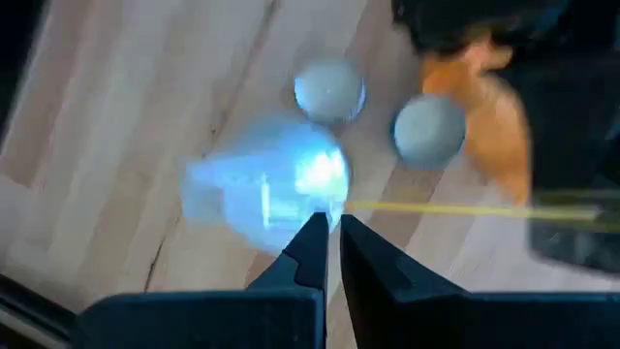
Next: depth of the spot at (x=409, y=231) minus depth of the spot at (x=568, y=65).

167 mm

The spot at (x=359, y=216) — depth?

303 mm

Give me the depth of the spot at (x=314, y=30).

299 mm

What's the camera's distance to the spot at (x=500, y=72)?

147 mm

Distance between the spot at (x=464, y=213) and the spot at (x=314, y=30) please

222 mm

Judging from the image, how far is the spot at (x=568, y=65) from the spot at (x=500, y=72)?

25 mm

